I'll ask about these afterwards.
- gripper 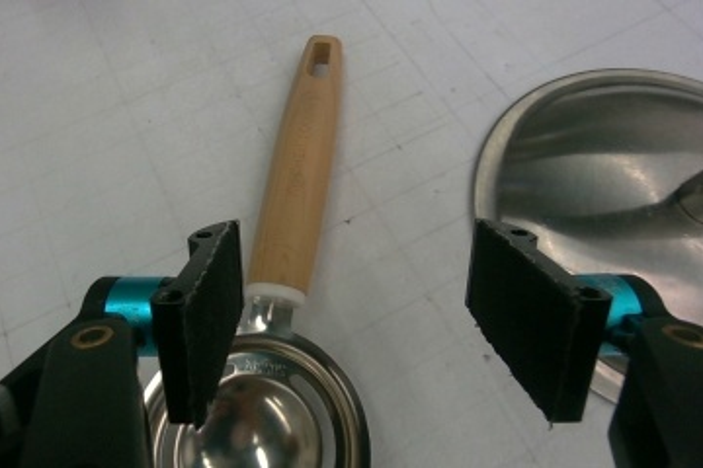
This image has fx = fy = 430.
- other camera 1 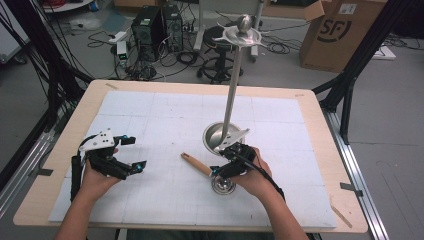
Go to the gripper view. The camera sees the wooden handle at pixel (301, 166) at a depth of 15.6 centimeters.
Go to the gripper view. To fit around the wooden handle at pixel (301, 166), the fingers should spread 2.1 centimeters.
